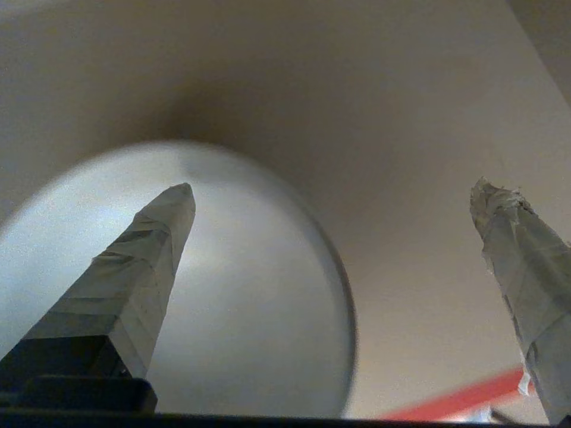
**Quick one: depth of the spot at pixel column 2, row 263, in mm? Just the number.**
130

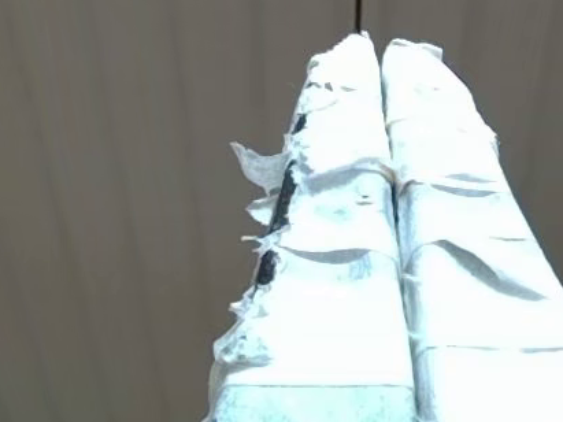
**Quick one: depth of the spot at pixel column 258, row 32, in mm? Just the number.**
470

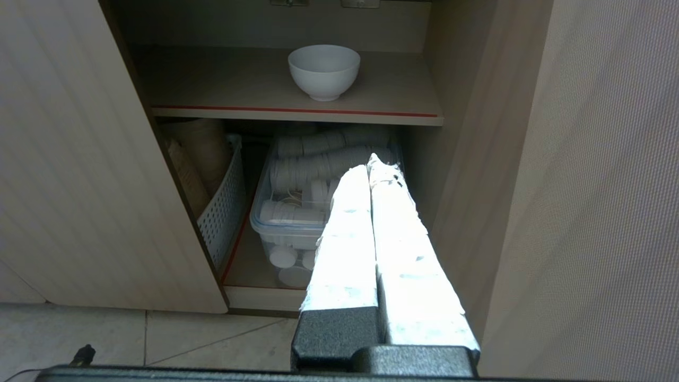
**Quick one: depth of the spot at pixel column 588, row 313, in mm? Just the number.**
230

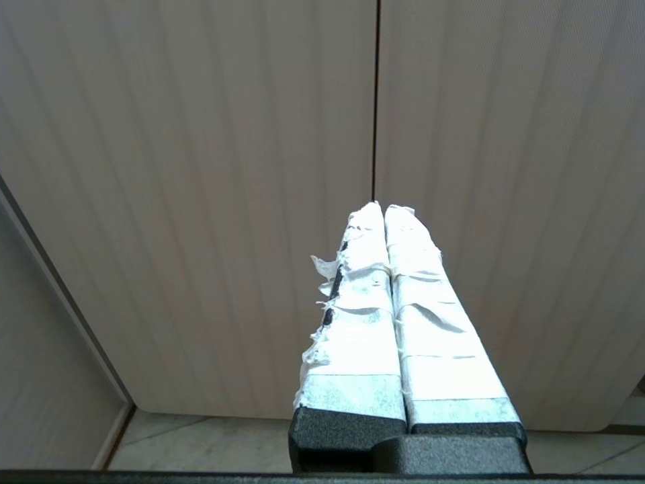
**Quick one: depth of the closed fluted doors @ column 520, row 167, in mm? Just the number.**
433

